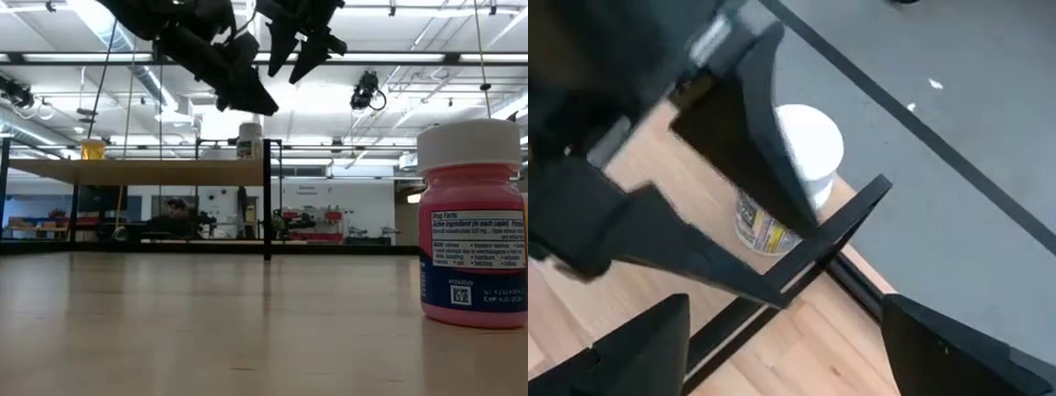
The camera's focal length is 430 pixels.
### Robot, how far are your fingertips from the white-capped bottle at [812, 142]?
Approx. 11.6 cm.

